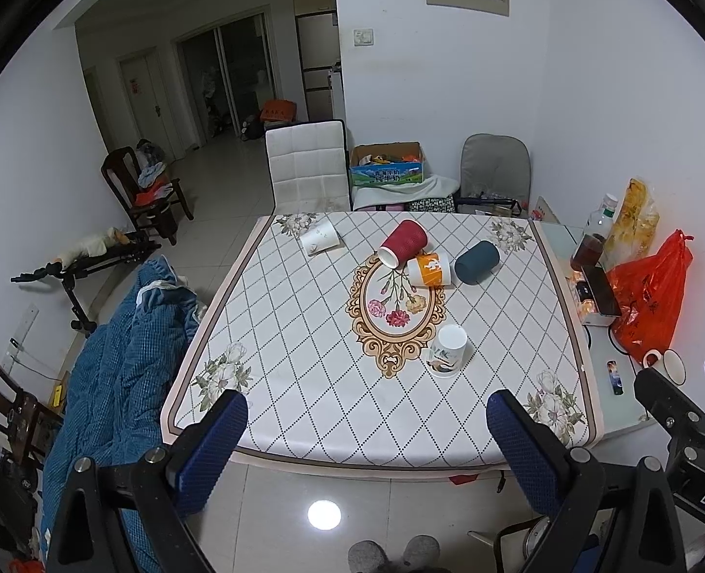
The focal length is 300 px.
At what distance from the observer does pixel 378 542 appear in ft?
2.627

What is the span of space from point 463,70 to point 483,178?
582 mm

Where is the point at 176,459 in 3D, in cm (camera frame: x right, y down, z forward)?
(-5.2, 4.8, 6.5)

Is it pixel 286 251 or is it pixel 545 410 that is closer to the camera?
pixel 545 410

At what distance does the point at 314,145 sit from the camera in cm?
135.9

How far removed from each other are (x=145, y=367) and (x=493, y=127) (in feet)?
6.157

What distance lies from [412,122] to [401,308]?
3.747 feet

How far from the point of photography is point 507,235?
0.797 meters

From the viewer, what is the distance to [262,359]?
23.00 inches

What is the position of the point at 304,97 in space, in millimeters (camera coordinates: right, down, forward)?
(-670, -2566, 3441)

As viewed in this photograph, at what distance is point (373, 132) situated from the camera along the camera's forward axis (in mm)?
1413

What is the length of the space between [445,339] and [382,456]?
0.223 metres

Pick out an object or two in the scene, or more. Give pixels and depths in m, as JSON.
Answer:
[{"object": "orange cup", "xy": [429, 271], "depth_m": 0.628}, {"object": "dark teal cup", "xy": [477, 261], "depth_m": 0.647}, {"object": "plain white cup", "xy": [319, 237], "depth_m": 0.759}, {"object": "blue quilt", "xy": [119, 363], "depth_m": 0.949}, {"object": "red ribbed cup", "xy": [402, 243], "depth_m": 0.696}, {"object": "patterned cloth", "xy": [314, 363], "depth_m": 0.569}]

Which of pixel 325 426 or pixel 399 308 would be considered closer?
pixel 325 426

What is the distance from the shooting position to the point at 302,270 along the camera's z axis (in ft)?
2.475

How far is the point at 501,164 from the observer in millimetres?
1329

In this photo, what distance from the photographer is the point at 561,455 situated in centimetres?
6.0

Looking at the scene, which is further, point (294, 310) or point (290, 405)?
point (294, 310)
